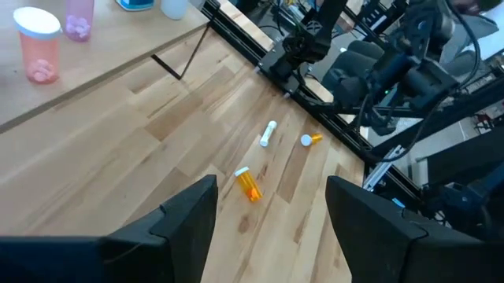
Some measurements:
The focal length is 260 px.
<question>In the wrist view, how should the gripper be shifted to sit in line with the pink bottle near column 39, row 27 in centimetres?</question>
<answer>It needs 17.0 centimetres to the left and 7.3 centimetres up.</answer>
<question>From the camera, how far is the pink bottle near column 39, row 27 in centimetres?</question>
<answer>I'd estimate 18.8 centimetres.</answer>
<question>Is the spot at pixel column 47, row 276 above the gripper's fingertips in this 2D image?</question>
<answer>No.</answer>
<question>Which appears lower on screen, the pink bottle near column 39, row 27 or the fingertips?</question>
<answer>The fingertips are lower in the photo.</answer>
